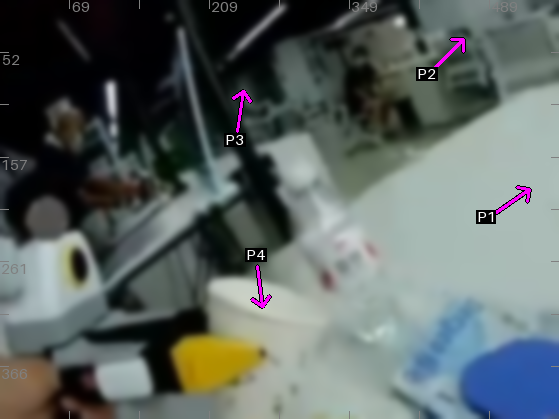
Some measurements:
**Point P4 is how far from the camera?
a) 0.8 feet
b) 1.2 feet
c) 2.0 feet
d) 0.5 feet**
a

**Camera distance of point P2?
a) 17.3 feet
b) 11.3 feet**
b

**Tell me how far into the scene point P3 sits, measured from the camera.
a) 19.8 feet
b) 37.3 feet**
a

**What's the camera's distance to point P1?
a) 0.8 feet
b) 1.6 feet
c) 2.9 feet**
b

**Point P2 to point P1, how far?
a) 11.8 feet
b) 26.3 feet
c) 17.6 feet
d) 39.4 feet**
a

